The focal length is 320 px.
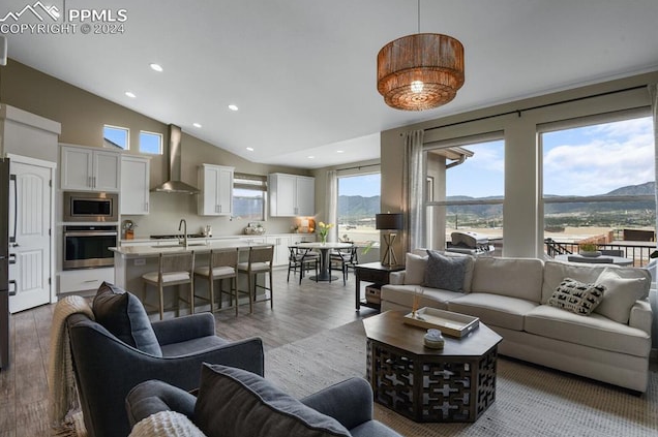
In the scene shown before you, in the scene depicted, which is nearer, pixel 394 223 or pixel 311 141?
pixel 394 223

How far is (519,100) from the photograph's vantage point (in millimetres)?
4048

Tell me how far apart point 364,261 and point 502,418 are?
19.3 feet

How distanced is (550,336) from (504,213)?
6.15 feet

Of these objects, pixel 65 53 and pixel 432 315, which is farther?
pixel 65 53

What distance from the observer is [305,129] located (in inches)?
230

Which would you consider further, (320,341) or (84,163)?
(84,163)

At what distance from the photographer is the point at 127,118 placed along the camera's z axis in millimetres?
6302

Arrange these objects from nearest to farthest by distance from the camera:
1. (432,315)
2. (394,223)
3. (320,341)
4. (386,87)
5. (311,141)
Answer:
(386,87), (432,315), (320,341), (394,223), (311,141)

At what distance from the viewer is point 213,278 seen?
4.15m

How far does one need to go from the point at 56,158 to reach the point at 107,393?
527 centimetres

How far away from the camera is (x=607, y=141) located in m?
3.57

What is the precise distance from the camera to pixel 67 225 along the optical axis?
17.0 feet

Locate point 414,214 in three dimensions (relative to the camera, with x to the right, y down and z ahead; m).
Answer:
(1.31, -0.06, 4.96)

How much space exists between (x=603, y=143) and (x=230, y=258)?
15.1ft

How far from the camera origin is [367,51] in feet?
11.8

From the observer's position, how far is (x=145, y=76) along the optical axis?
4.96 meters

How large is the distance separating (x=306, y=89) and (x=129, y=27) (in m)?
2.23

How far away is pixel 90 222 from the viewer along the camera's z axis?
17.7 feet

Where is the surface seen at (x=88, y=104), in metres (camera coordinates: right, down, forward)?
(-4.32, -2.05, 5.83)

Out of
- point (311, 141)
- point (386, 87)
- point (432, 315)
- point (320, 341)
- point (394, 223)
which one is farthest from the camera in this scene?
point (311, 141)

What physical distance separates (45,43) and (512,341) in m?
6.91

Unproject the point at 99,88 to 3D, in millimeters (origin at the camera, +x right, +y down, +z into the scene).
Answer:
(-3979, -2264, 5633)
